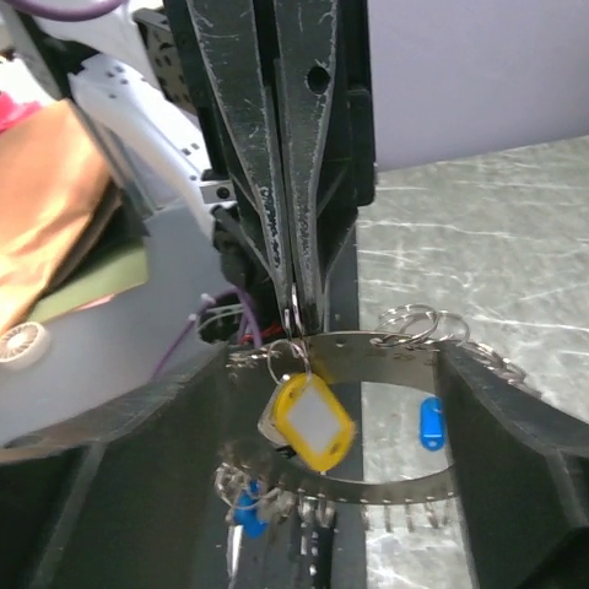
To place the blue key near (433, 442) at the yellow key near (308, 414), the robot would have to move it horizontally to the left in the image.
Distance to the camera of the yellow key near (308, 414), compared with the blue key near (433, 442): closer.
